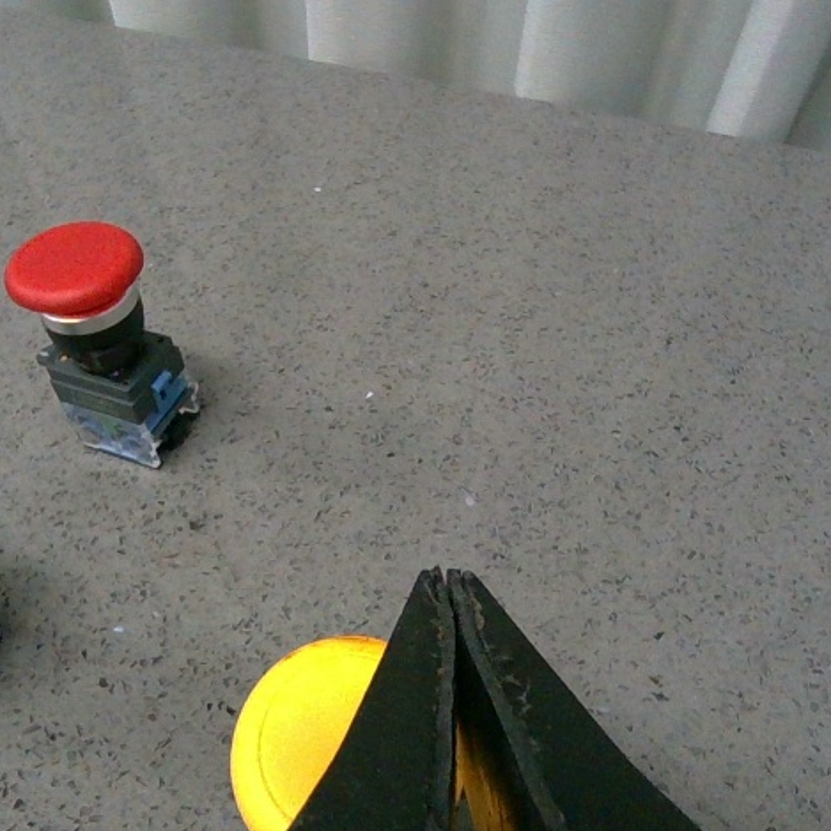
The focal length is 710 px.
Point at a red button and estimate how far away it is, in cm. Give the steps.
Pixel: (73, 270)
Edges: (6, 269), (140, 269)
Apparent size = 140 - 6 = 134 px
Physical size ≈ 3.7 cm
Depth = focal length * physical size / apparent size = 710 * 3.7 / 134 = 19.6 cm
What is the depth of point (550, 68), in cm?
42.4
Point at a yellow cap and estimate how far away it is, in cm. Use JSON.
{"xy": [298, 713], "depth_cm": 11.9}
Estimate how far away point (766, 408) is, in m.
0.26
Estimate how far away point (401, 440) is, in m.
0.26
